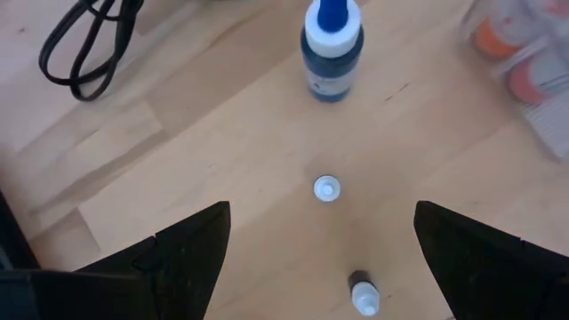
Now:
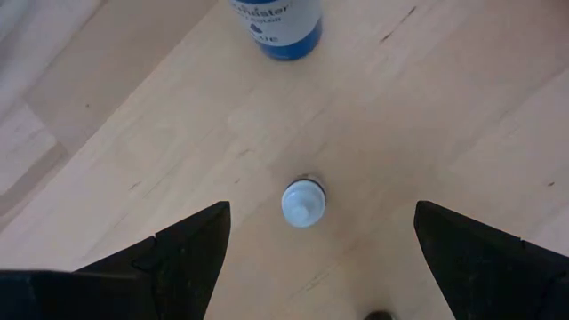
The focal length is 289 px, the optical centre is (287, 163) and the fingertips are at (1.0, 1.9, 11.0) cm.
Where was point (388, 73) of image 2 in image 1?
[388, 120]
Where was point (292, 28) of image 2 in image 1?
[335, 87]
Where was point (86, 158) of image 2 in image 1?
[180, 142]
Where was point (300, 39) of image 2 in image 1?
[337, 93]
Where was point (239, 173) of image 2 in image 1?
[283, 167]
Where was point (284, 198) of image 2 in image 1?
[317, 183]
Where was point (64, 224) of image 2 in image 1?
[155, 185]
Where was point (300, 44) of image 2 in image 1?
[337, 96]
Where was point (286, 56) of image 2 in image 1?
[327, 100]
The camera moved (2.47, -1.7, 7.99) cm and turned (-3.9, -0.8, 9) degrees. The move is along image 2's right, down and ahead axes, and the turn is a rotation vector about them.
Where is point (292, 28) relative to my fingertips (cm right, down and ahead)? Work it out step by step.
Match in image 1: (335, 87)
Lens distortion: small
Corrected for the turn = (335, 87) rotated by (3.9, 0.8, -9) degrees = (326, 58)
Parallax in x = 326 - 292 = 34 px
Pixels from centre = 326 - 287 = 39 px
Depth = (focal length * move right - pixels from centre * move ahead) / parallax = (289 * 2.47 - 39 * 7.99) / 34 = (713.83 - 311.61) / 34 = 402.22 / 34 = 11.8 cm
Right of the camera = (x - centre x) * depth / focal length = (292 - 287) * 11.8 / 289 = 0.2 cm
Down from the camera = (y - centre y) * depth / focal length = (28 - 163) * 11.8 / 289 = -5.5 cm
From the fingertips = (right, down, depth) - fingertips = (0.2, -5.5, 11.8) - (1.0, 1.9, 11.0) = (-0.8, -7.4, 0.8) cm
If I closed now, would that point be between the fingertips? no
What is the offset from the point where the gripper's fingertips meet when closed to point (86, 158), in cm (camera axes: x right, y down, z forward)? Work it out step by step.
Match in image 1: (180, 142)
Lens distortion: small
Corrected for the turn = (180, 142) rotated by (3.9, 0.8, -9) degrees = (180, 139)
Parallax in x = 180 - 86 = 94 px
Pixels from centre = 180 - 287 = -107 px
Depth = (focal length * move right - pixels from centre * move ahead) / parallax = (289 * 2.47 - (-107) * 7.99) / 94 = (713.83 - (-854.93)) / 94 = 1568.76 / 94 = 16.7 cm
Right of the camera = (x - centre x) * depth / focal length = (86 - 287) * 16.7 / 289 = -11.6 cm
Down from the camera = (y - centre y) * depth / focal length = (158 - 163) * 16.7 / 289 = -0.3 cm
From the fingertips = (right, down, depth) - fingertips = (-11.6, -0.3, 16.7) - (1.0, 1.9, 11.0) = (-12.6, -2.2, 5.7) cm
If I closed now, would that point be between the fingertips? no
